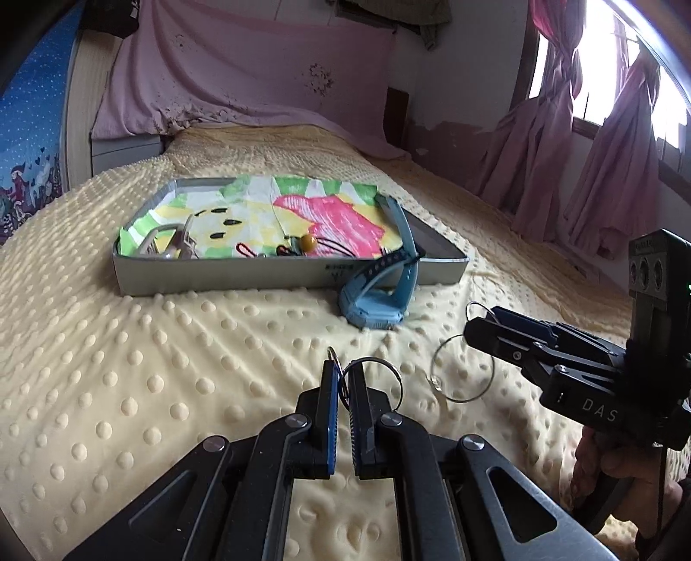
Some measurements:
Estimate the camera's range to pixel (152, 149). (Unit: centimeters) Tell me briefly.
Its depth is about 87.2 centimeters.
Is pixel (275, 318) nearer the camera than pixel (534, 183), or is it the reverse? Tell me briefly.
I'd say pixel (275, 318).
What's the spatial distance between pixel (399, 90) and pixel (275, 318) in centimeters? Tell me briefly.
About 192.8 centimeters, straight-line.
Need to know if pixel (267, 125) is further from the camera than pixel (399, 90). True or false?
false
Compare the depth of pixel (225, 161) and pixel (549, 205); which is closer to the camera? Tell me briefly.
The nearer one is pixel (225, 161).
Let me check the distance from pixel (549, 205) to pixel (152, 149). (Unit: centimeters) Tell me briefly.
Roughly 171.9 centimeters in a straight line.
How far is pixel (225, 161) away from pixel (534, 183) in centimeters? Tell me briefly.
100.2 centimeters or so.
